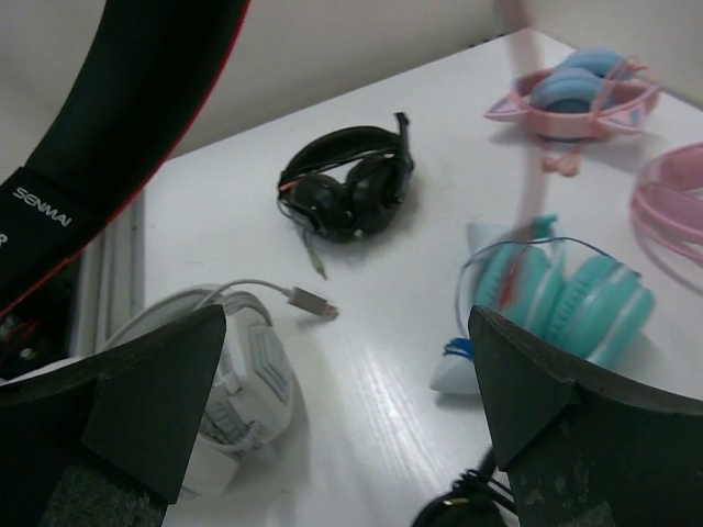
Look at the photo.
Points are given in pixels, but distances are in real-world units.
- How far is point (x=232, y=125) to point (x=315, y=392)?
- About 53.9 centimetres
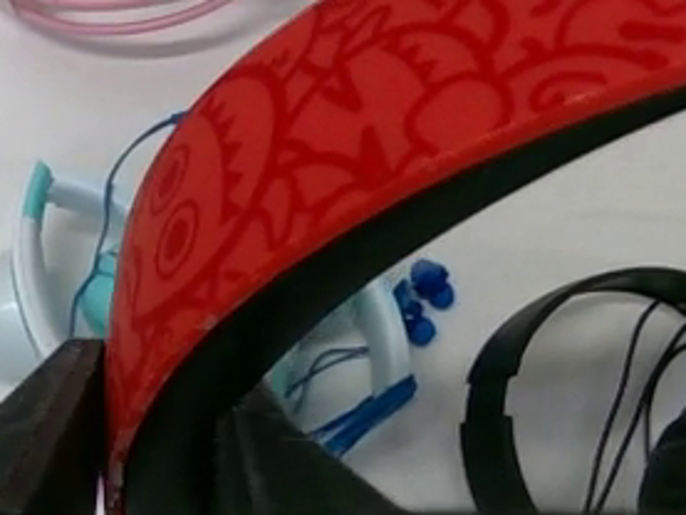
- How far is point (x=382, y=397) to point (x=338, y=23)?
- About 26.9 centimetres
